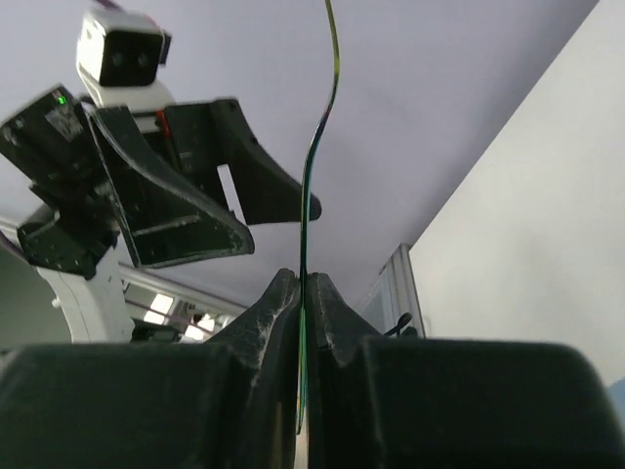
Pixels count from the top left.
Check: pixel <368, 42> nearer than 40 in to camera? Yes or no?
yes
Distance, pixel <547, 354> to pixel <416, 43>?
The distance is about 22.8 in.
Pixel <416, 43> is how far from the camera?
20.8 in.
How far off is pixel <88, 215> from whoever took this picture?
Approximately 12.8 in.
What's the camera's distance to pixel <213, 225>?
The camera is 8.3 in from pixel <213, 225>.
